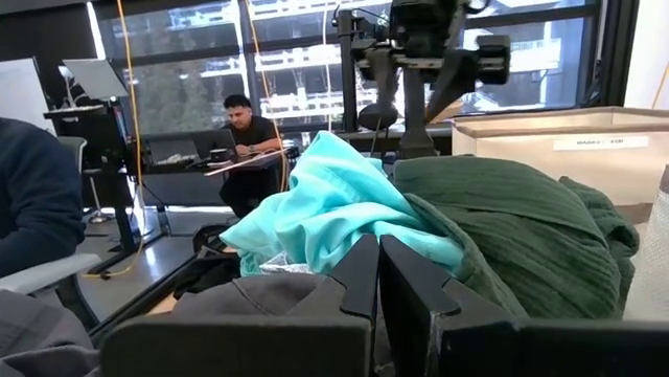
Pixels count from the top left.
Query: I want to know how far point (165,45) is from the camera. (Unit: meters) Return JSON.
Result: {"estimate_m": 3.387}
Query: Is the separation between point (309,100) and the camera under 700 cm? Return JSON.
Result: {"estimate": true}
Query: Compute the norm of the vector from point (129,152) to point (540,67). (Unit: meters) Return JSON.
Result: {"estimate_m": 3.394}
